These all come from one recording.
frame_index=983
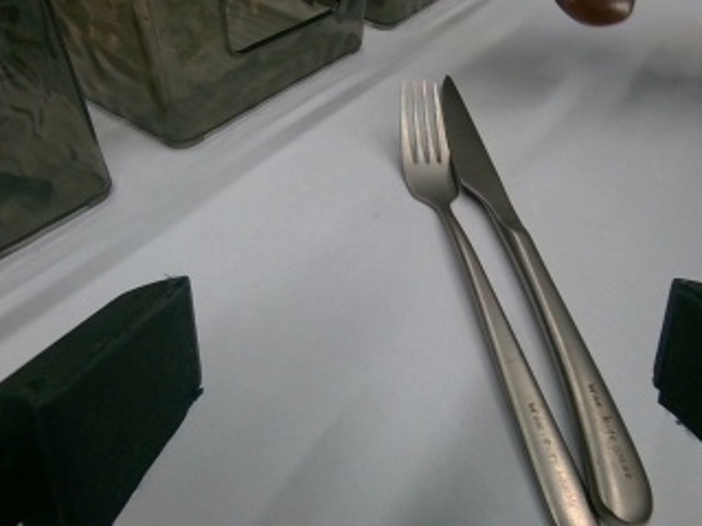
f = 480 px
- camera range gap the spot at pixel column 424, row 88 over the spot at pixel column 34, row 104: 4.1 inches.
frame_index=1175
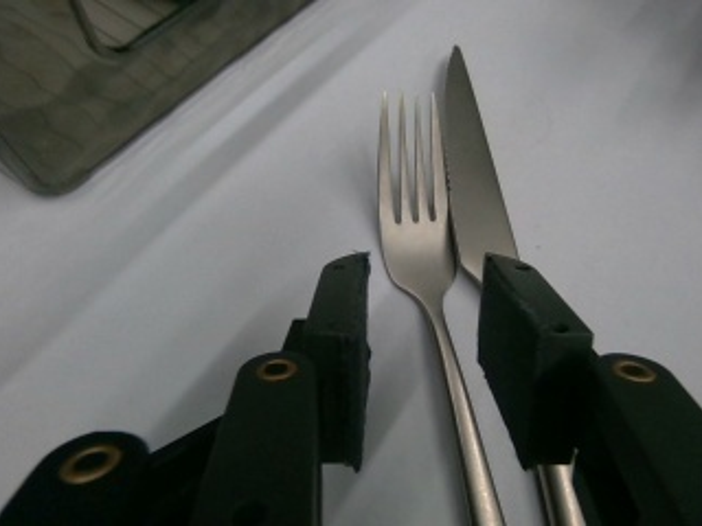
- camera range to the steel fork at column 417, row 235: 6.0 inches.
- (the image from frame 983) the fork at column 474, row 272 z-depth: 7.0 inches.
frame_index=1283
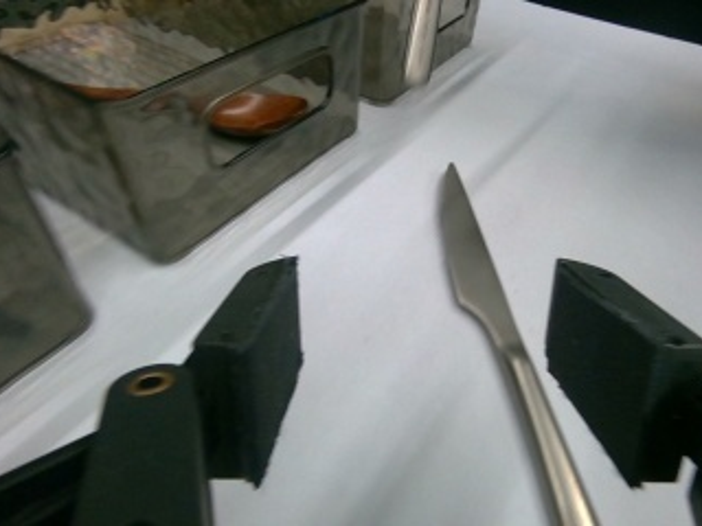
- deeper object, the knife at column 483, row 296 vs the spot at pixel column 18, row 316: The knife at column 483, row 296.
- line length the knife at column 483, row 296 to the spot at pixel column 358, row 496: 3.8 inches.
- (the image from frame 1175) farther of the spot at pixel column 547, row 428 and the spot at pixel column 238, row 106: The spot at pixel column 238, row 106.
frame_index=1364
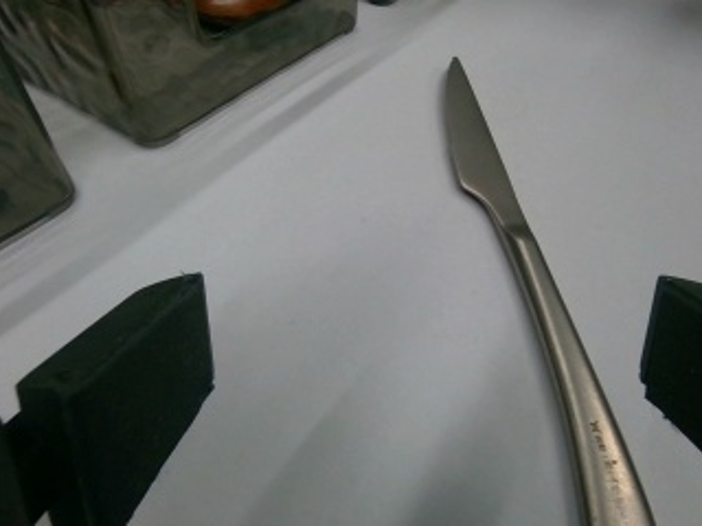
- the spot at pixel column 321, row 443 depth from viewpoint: 5.1 inches.
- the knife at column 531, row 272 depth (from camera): 6.4 inches.
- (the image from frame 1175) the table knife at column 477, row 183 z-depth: 6.4 inches.
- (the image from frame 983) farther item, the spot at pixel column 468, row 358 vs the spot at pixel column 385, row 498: The spot at pixel column 468, row 358.
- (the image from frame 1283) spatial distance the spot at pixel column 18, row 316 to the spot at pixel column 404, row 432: 5.3 inches.
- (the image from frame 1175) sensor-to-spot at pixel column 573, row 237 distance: 6.3 inches.
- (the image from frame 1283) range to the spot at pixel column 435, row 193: 10.1 inches.
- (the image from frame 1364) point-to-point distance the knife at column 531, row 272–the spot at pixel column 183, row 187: 5.3 inches.
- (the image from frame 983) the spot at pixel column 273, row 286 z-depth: 6.8 inches.
